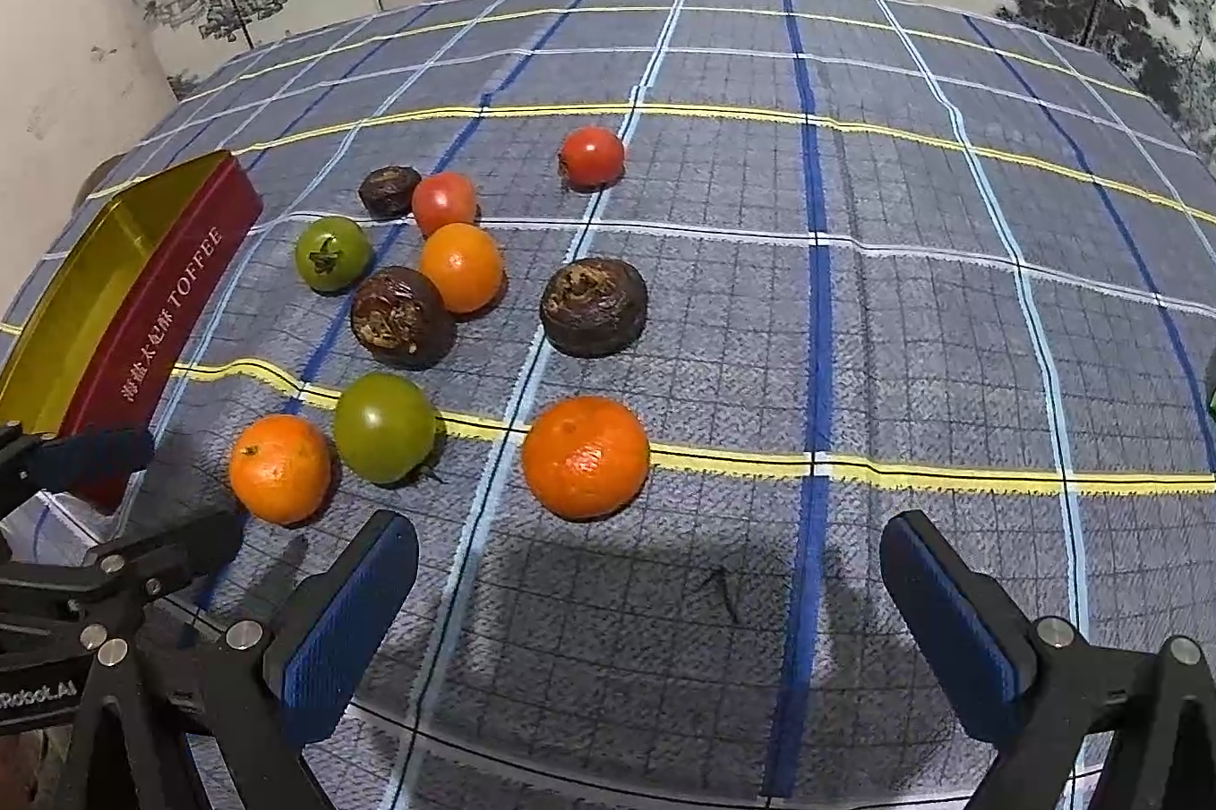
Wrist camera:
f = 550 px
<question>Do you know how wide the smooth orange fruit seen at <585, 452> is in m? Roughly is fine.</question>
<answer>0.04 m</answer>
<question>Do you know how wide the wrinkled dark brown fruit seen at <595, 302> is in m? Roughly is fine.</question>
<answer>0.04 m</answer>
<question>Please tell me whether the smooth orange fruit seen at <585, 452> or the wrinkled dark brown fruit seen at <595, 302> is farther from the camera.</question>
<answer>the wrinkled dark brown fruit</answer>
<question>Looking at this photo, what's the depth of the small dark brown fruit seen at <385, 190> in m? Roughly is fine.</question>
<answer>0.25 m</answer>
